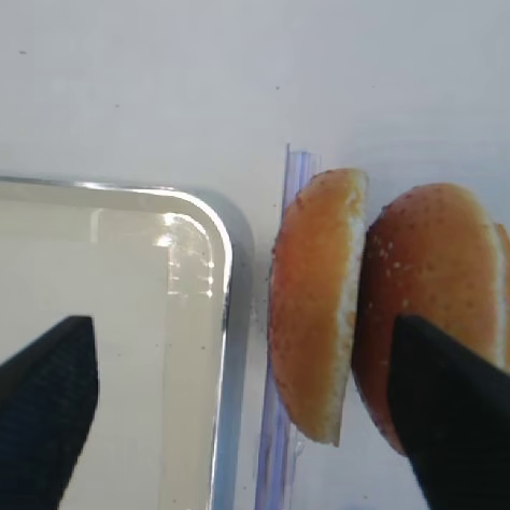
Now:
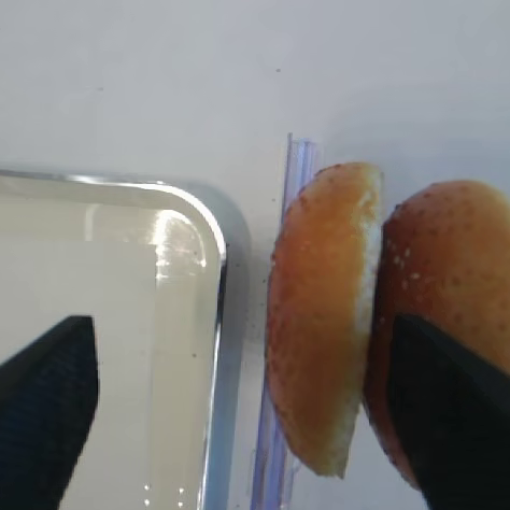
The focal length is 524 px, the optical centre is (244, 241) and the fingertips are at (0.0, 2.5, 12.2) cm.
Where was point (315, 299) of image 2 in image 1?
[309, 282]
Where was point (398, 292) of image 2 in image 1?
[383, 279]
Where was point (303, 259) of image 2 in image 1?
[299, 250]
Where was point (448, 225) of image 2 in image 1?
[424, 220]
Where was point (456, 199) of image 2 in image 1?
[432, 198]
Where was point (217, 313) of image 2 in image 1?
[224, 310]
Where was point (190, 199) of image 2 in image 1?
[199, 204]
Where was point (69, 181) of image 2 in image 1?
[78, 187]
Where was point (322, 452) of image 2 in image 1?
[317, 417]
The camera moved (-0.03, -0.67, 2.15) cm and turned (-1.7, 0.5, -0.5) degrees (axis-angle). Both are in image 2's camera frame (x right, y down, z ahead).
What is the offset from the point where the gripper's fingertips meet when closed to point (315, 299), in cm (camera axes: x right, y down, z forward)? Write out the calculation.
Same point in image 1: (309, 282)
Lens distortion: small
With the camera's turn undone = (309, 282) rotated by (1.7, -0.5, 0.5) degrees = (304, 267)
Parallax in y = 267 - 299 = -32 px
Pixels from centre = 267 - 241 = 26 px
Depth = (focal length * move down - pixels from centre * move ahead) / parallax = (524 * (-0.67) - 26 * 2.15) / (-32) = (-351.08 - 55.9) / (-32) = -406.98 / (-32) = 12.7 cm
Right of the camera = (x - centre x) * depth / focal length = (315 - 244) * 12.7 / 524 = 1.7 cm
Down from the camera = (y - centre y) * depth / focal length = (299 - 241) * 12.7 / 524 = 1.4 cm
Offset = (right, down, depth) - fingertips = (1.7, 1.4, 12.7) - (0.0, 2.5, 12.2) = (1.7, -1.1, 0.5) cm
Between the fingers? maybe
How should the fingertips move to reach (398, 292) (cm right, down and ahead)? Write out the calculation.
Same point in image 1: (383, 279)
Lens distortion: small
With the camera's turn undone = (383, 279) rotated by (1.7, -0.5, 0.5) degrees = (378, 265)
Parallax in y = 265 - 292 = -27 px
Pixels from centre = 265 - 241 = 24 px
Depth = (focal length * move down - pixels from centre * move ahead) / parallax = (524 * (-0.67) - 24 * 2.15) / (-27) = (-351.08 - 51.6) / (-27) = -402.68 / (-27) = 14.9 cm
Right of the camera = (x - centre x) * depth / focal length = (398 - 244) * 14.9 / 524 = 4.4 cm
Down from the camera = (y - centre y) * depth / focal length = (292 - 241) * 14.9 / 524 = 1.5 cm
Offset = (right, down, depth) - fingertips = (4.4, 1.5, 14.9) - (0.0, 2.5, 12.2) = (4.4, -1.0, 2.7) cm
Between the fingers? no
